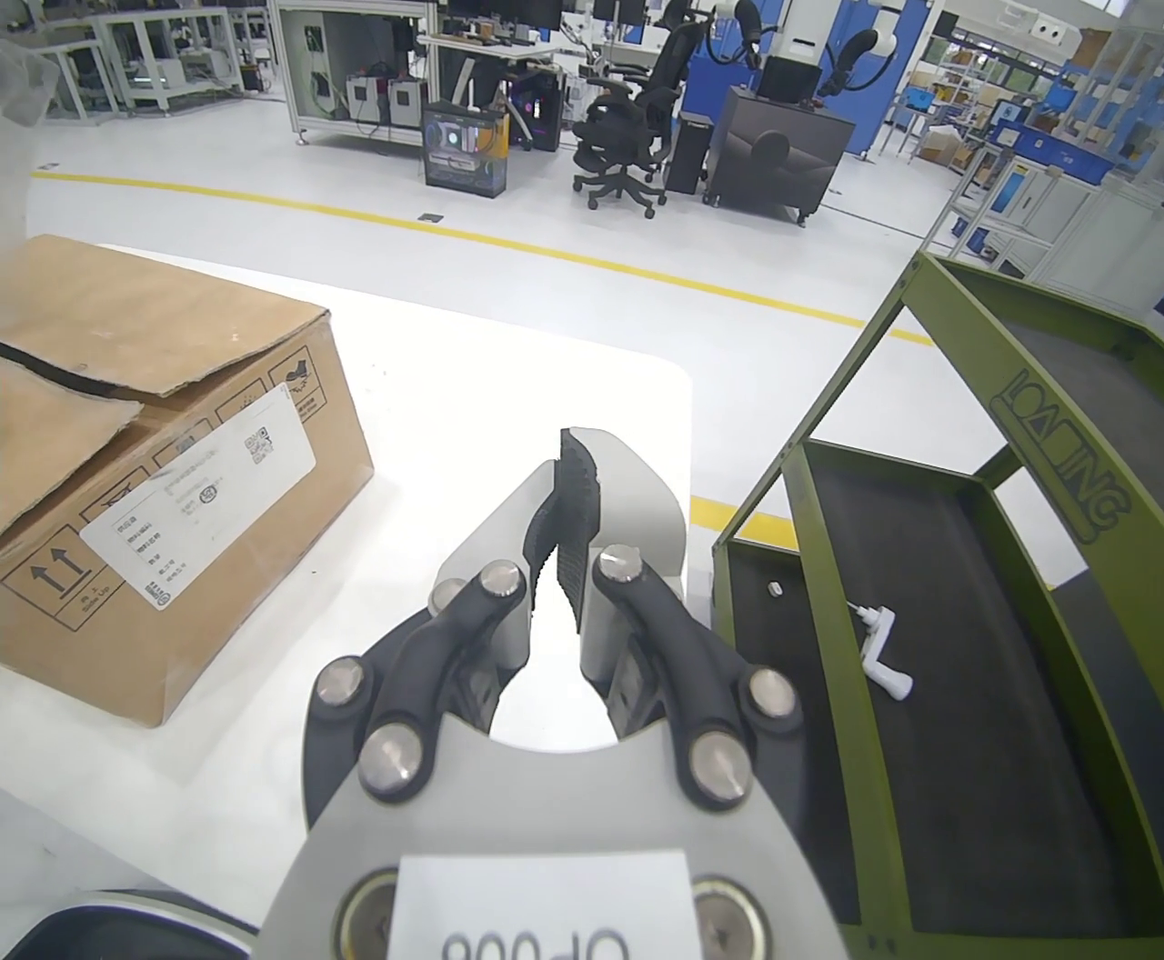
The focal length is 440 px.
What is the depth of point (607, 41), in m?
3.941
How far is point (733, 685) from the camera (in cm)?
7.0
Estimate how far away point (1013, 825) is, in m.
0.414
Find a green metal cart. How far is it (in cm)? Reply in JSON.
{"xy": [984, 815], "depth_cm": 42.1}
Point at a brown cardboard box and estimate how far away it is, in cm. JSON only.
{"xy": [184, 441], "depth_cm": 22.1}
